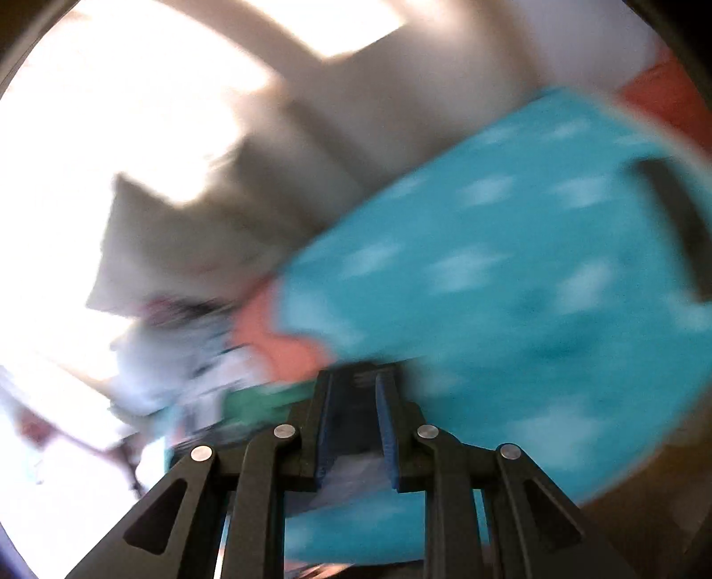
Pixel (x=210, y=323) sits 479 mm from the camera.
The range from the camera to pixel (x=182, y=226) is 284 mm.
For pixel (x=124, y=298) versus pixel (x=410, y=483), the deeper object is pixel (x=124, y=298).
